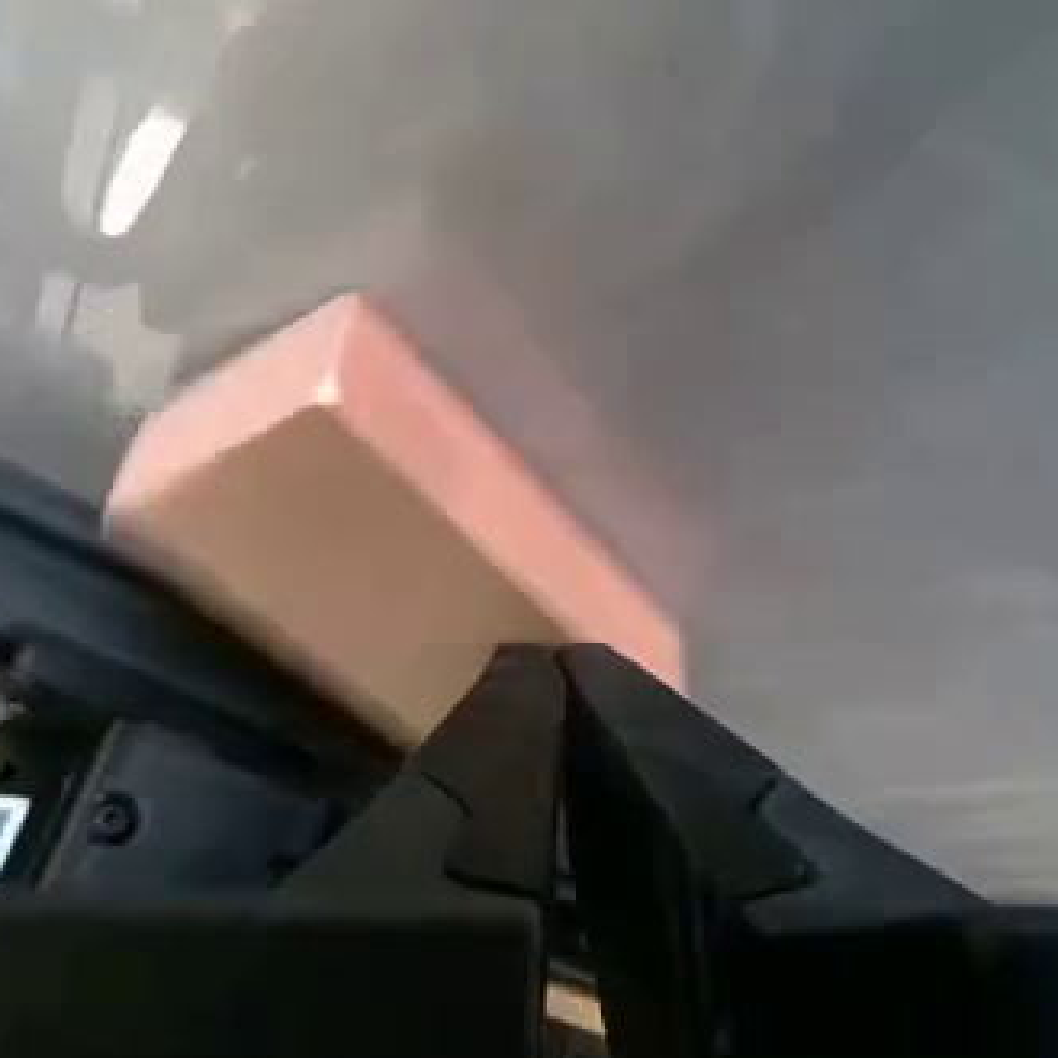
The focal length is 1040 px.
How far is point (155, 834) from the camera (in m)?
0.127
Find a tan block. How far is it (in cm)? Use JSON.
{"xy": [326, 496], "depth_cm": 9.6}
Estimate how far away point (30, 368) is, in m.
0.118
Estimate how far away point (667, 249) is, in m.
0.085
